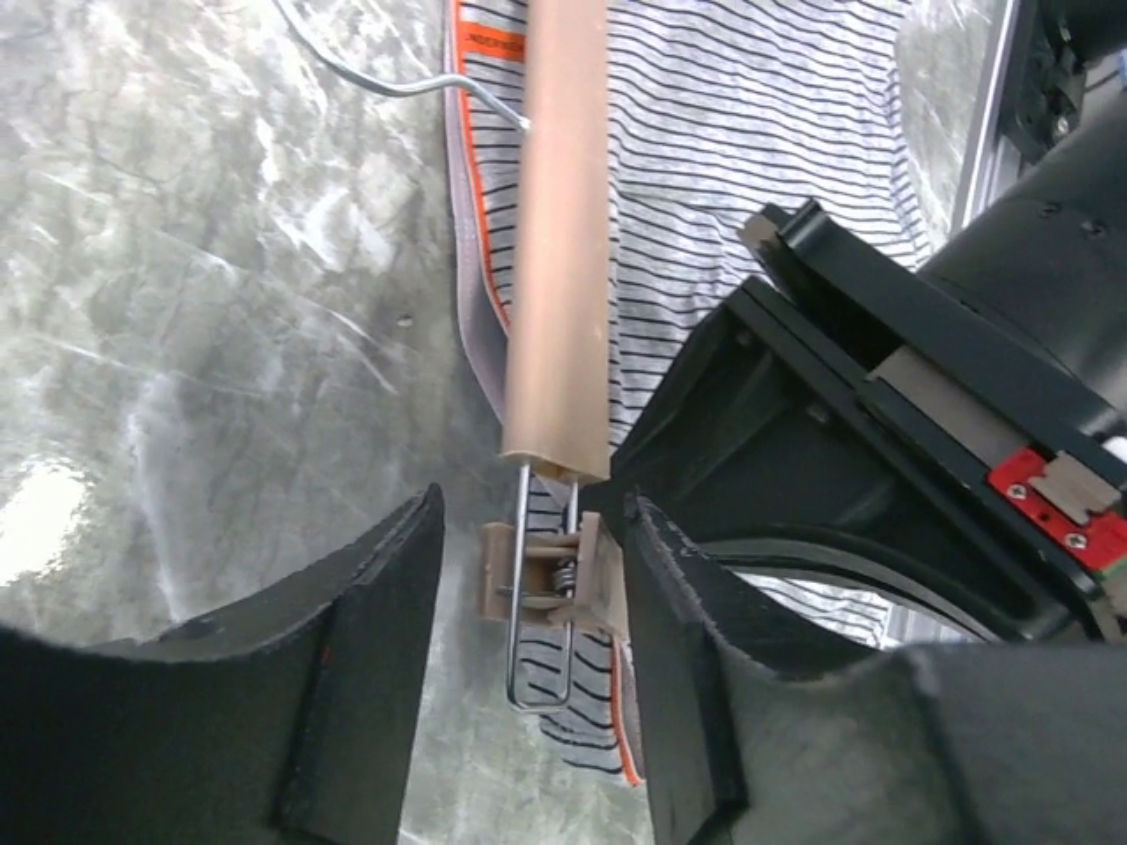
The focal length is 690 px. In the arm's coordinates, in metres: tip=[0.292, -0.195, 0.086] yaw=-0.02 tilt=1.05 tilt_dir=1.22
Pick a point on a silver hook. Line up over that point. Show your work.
Silver hook: pixel (303, 34)
Spot straight below the gripper: (500, 506)
Offset right in the picture ≈ -0.043 m
Offset up in the picture ≈ 0.138 m
Picture right, in the arm's axes = (cos(yaw), sin(yaw)) = (cos(-0.02), sin(-0.02)) = (1.000, -0.020)
Picture up, in the arm's axes = (-sin(yaw), cos(yaw)) = (0.020, 1.000)
Move = offset right × picture right + offset up × picture up = -0.043 × (1.000, -0.020) + 0.138 × (0.020, 1.000) = (-0.040, 0.139) m
New position = tip + move = (0.292, -0.195) + (-0.040, 0.139) = (0.252, -0.056) m
Length of the move = √((-0.040)² + 0.139²) = 0.145 m
Lined up before the move (within 0.02 m)? 0.145 ≥ 0.02, so no
